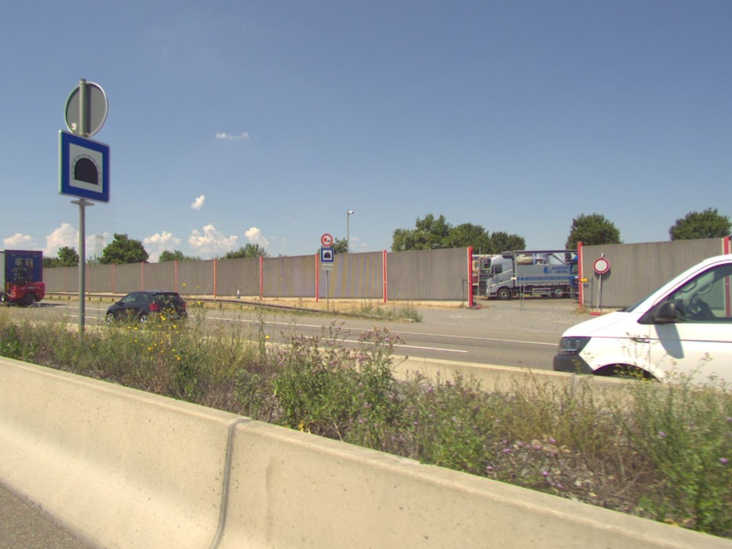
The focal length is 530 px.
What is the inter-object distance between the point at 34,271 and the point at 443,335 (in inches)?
1244

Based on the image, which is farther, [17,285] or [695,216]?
[695,216]

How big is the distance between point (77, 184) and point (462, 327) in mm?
17345

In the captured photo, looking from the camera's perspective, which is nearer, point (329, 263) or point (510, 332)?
point (510, 332)

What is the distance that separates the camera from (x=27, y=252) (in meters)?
36.1

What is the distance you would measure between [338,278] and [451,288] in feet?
28.3

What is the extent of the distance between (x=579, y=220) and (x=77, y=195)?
77808mm

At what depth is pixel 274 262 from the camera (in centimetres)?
4134

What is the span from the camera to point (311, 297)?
128 feet

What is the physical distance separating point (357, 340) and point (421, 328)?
17.4 ft

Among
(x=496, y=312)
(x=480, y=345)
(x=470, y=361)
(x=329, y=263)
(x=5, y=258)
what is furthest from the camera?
(x=5, y=258)

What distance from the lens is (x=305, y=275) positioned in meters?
39.4

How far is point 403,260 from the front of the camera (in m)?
34.5

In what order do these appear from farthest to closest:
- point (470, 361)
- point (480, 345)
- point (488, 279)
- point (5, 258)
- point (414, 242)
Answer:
point (414, 242) > point (488, 279) > point (5, 258) > point (480, 345) > point (470, 361)

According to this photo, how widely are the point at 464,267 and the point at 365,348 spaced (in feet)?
62.8

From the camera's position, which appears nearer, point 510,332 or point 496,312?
point 510,332

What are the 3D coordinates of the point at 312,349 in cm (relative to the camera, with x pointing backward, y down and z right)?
(-1364, 187, -138)

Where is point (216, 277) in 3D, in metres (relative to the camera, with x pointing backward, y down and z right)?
(-45.59, 0.31, -12.95)

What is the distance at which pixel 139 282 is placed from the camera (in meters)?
53.1

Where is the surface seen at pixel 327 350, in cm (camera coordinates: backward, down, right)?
(-1338, 186, -96)

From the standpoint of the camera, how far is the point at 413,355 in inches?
495

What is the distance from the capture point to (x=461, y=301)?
32.1 metres

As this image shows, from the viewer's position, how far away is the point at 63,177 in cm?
678
